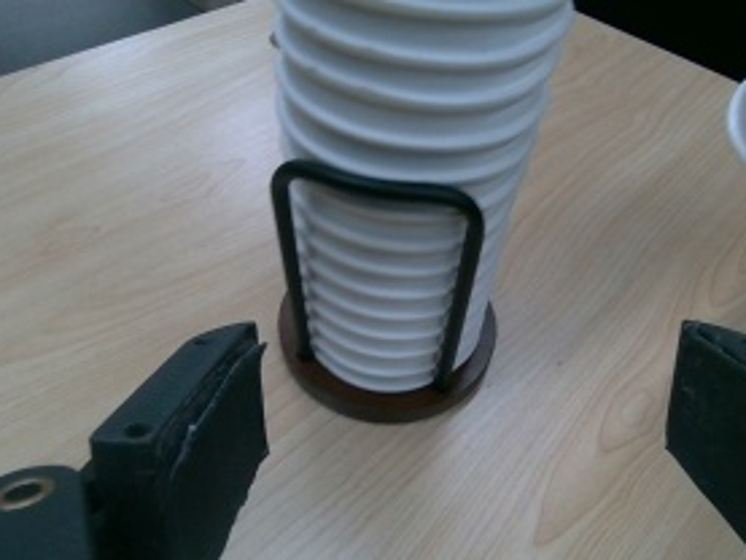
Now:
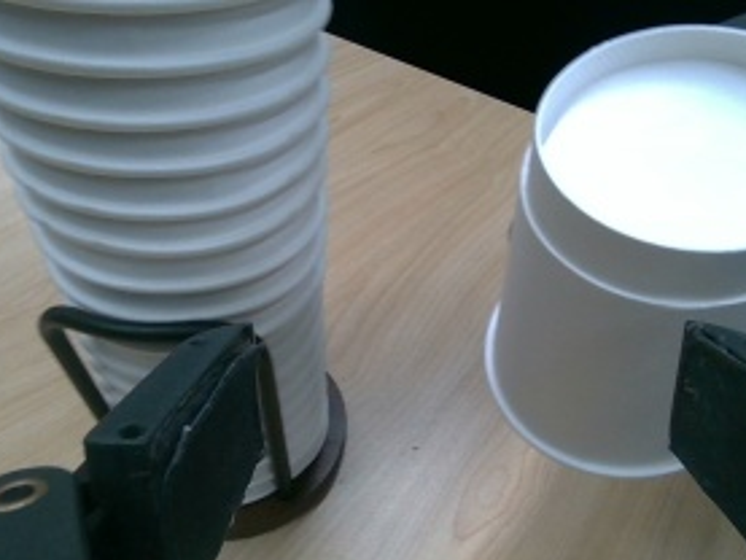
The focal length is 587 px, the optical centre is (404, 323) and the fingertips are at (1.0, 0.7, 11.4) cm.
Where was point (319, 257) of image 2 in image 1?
[531, 144]
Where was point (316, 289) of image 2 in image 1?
[520, 177]
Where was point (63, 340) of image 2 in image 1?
[286, 196]
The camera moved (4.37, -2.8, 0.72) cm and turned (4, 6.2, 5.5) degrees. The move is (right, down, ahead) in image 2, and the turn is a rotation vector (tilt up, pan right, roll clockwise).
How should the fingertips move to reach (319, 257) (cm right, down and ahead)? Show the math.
Same point in image 1: (531, 144)
Lens distortion: small
Corrected for the turn = (531, 144) rotated by (-4, -6.2, -5.5) degrees = (449, 182)
Disparity in x = 449 - 319 = 130 px
Pixels from centre = 449 - 404 = 45 px
Depth = (focal length * move right - pixels from centre * move ahead) / disparity = (587 * 4.37 - 45 * 0.72) / 130 = (2565.19 - 32.4) / 130 = 2532.79 / 130 = 19.5 cm
Right of the camera = (x - centre x) * depth / focal length = (319 - 404) * 19.5 / 587 = -2.8 cm
Down from the camera = (y - centre y) * depth / focal length = (257 - 323) * 19.5 / 587 = -2.2 cm
From the fingertips = (right, down, depth) - fingertips = (-2.8, -2.2, 19.5) - (1.0, 0.7, 11.4) = (-3.8, -2.9, 8.1) cm
Is that point where the fingertips would close? no
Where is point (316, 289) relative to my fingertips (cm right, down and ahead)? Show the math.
Same point in image 1: (520, 177)
Lens distortion: small
Corrected for the turn = (520, 177) rotated by (-4, -6.2, -5.5) degrees = (442, 214)
Disparity in x = 442 - 316 = 126 px
Pixels from centre = 442 - 404 = 38 px
Depth = (focal length * move right - pixels from centre * move ahead) / disparity = (587 * 4.37 - 38 * 0.72) / 126 = (2565.19 - 27.36) / 126 = 2537.83 / 126 = 20.1 cm
Right of the camera = (x - centre x) * depth / focal length = (316 - 404) * 20.1 / 587 = -3.0 cm
Down from the camera = (y - centre y) * depth / focal length = (289 - 323) * 20.1 / 587 = -1.2 cm
From the fingertips = (right, down, depth) - fingertips = (-3.0, -1.2, 20.1) - (1.0, 0.7, 11.4) = (-4.0, -1.9, 8.7) cm
Is that point where the fingertips would close? no
